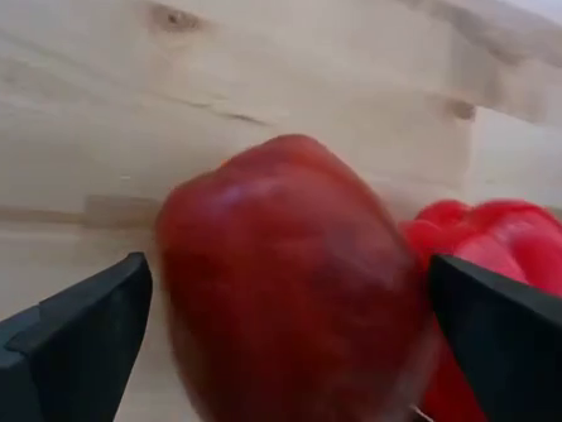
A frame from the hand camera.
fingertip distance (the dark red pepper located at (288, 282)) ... 2.4 cm
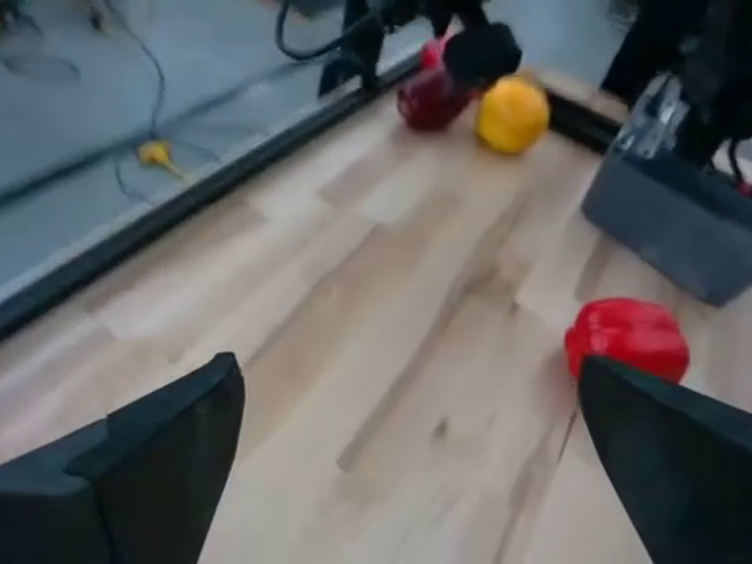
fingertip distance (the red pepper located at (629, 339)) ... 31.9 cm
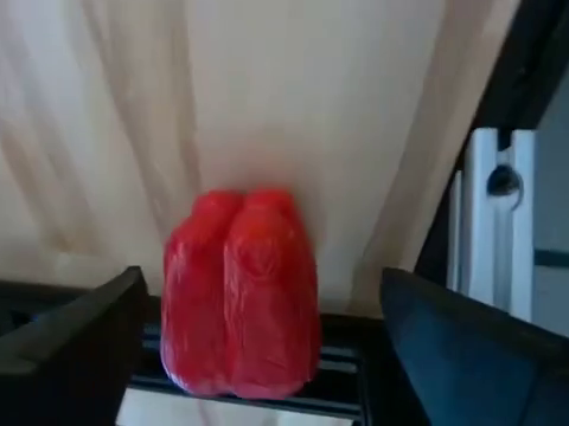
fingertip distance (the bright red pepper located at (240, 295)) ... 1.5 cm
